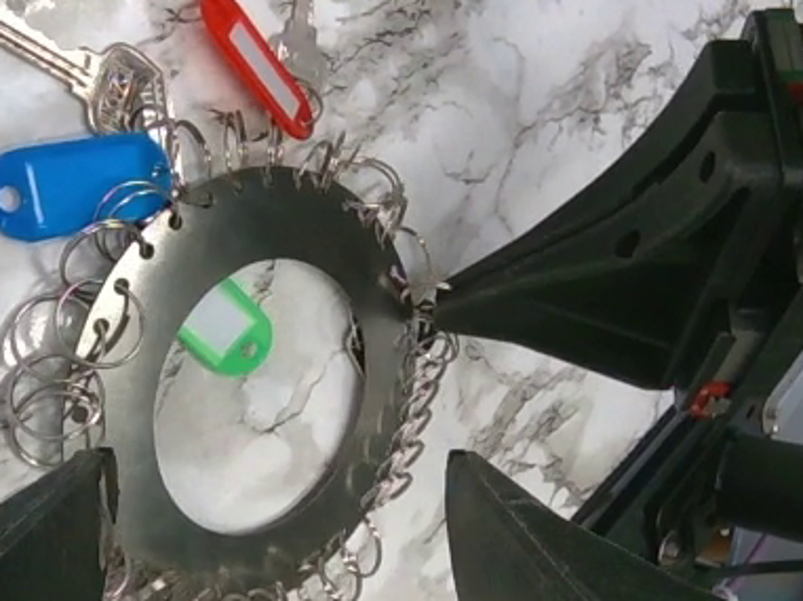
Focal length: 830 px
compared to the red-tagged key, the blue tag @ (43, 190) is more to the left in this shot.
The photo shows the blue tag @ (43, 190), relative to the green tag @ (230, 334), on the left.
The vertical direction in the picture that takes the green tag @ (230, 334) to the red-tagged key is up.
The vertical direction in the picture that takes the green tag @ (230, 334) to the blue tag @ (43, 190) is up.
